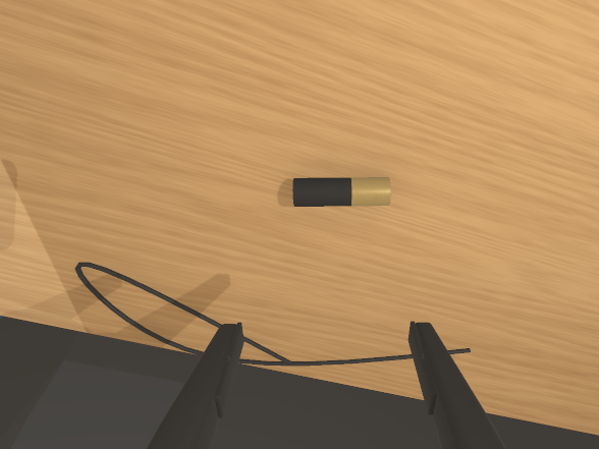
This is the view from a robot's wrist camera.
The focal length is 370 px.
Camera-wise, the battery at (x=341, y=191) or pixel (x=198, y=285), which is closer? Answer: the battery at (x=341, y=191)
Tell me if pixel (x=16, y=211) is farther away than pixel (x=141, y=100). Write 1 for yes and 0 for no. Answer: 1
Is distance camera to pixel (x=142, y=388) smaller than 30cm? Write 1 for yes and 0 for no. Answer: 0
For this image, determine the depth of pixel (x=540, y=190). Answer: roughly 26.9cm
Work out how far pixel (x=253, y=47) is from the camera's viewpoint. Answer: roughly 23.9cm
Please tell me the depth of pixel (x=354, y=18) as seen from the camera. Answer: roughly 22.6cm
